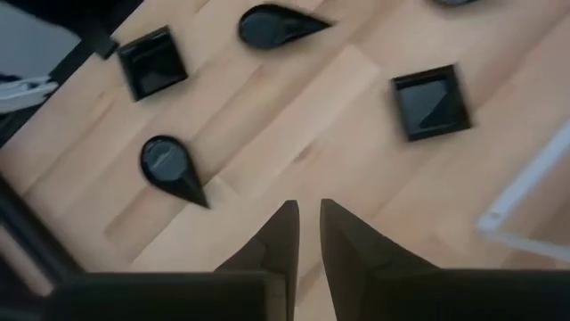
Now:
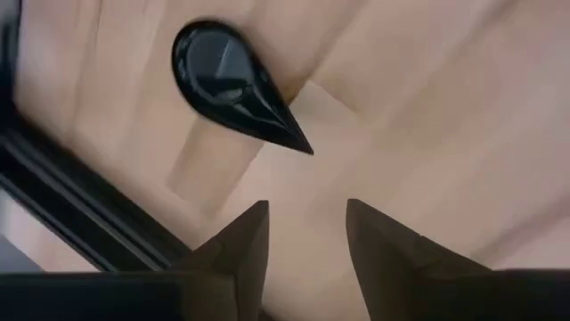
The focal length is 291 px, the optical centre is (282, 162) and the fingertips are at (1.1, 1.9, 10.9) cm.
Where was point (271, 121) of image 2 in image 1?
[191, 189]
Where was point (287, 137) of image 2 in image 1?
[199, 200]
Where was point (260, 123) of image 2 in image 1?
[185, 190]
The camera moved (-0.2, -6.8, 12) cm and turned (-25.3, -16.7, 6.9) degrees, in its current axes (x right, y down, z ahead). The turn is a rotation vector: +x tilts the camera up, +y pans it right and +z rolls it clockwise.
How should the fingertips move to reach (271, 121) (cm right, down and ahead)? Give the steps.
Match in image 1: (191, 189)
Lens distortion: small
Corrected for the turn = (191, 189) rotated by (25.3, 16.7, -6.9) degrees = (273, 63)
Parallax in y = 63 − 121 = -58 px
Pixels from centre = 63 − 162 = -99 px
Depth = (focal length × move down − pixels from centre × move ahead) / parallax = (291 × (-6.8) − (-99) × 12) / (-58) = (-1978.8 − (-1188)) / (-58) = -790.8 / (-58) = 13.6 cm
Right of the camera = (x − centre x) × depth / focal length = (271 − 282) × 13.6 / 291 = -0.5 cm
Down from the camera = (y − centre y) × depth / focal length = (121 − 162) × 13.6 / 291 = -1.9 cm
From the fingertips = (right, down, depth) − fingertips = (-0.5, -1.9, 13.6) − (1.1, 1.9, 10.9) = (-1.6, -3.8, 2.7) cm
Would closing now pinch that exact spot? no
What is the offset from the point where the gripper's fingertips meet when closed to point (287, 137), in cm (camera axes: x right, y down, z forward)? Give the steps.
Match in image 1: (199, 200)
Lens distortion: small
Corrected for the turn = (199, 200) rotated by (25.3, 16.7, -6.9) degrees = (283, 73)
Parallax in y = 73 − 137 = -64 px
Pixels from centre = 73 − 162 = -89 px
Depth = (focal length × move down − pixels from centre × move ahead) / parallax = (291 × (-6.8) − (-89) × 12) / (-64) = (-1978.8 − (-1068)) / (-64) = -910.8 / (-64) = 14.2 cm
Right of the camera = (x − centre x) × depth / focal length = (287 − 282) × 14.2 / 291 = 0.2 cm
Down from the camera = (y − centre y) × depth / focal length = (137 − 162) × 14.2 / 291 = -1.2 cm
From the fingertips = (right, down, depth) − fingertips = (0.2, -1.2, 14.2) − (1.1, 1.9, 10.9) = (-0.9, -3.1, 3.3) cm
Would closing now pinch that exact spot? no
